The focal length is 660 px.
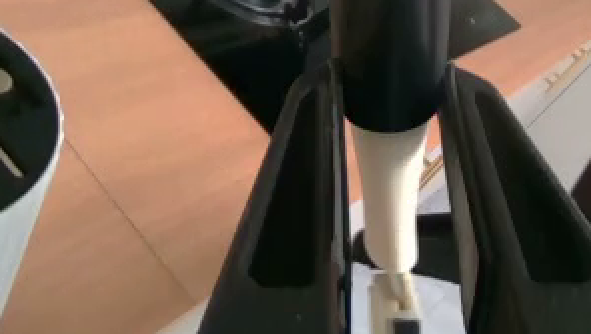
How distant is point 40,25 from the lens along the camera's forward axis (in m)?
0.62

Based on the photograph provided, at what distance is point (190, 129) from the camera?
63.2 cm

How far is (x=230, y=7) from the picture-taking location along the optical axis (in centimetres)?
79.7

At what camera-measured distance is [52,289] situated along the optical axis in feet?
1.54

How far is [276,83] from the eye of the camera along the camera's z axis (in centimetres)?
74.5

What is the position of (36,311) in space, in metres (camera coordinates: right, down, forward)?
(-0.172, 0.095, 0.455)

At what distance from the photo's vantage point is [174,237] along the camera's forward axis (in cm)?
54.9

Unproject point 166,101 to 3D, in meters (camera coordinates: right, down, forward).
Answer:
(-0.123, -0.065, 0.639)

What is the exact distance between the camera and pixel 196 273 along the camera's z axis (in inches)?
21.31

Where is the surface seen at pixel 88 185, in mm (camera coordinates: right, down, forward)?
(-164, 13, 536)

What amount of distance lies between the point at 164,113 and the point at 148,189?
94 millimetres

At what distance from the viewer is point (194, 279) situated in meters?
0.54

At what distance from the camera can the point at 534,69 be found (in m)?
1.10
